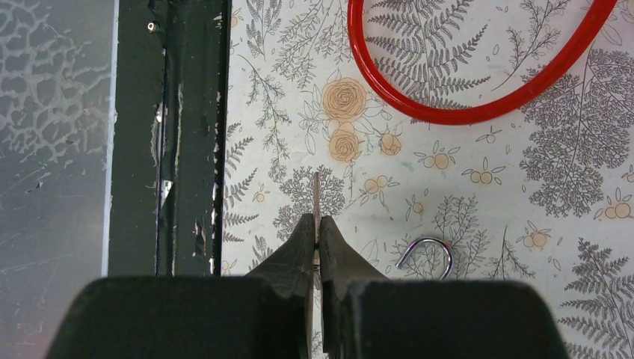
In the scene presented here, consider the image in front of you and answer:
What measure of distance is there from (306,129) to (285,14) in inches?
4.38

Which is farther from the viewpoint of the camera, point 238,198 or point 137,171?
point 137,171

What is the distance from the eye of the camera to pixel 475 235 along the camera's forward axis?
25.8 centimetres

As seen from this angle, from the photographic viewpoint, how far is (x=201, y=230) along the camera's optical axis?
1.025ft

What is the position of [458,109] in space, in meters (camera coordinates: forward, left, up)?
(0.264, -0.114, 0.060)

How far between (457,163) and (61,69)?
0.425 meters

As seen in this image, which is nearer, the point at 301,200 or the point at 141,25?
the point at 301,200

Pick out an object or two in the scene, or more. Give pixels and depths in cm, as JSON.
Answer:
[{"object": "floral table", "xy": [490, 258], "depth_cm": 25.5}]

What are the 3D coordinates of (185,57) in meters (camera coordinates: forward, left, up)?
(0.323, 0.135, 0.126)

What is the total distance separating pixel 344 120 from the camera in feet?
0.937

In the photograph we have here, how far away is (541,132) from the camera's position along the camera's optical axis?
0.821ft

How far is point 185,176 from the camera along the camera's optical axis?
31.8 cm

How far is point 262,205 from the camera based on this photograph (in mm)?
299

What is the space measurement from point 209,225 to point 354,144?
15.6cm

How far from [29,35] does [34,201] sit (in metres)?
0.191

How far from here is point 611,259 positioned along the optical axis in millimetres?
237

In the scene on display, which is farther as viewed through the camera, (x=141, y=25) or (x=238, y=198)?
(x=141, y=25)

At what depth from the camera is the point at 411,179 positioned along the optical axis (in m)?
0.271
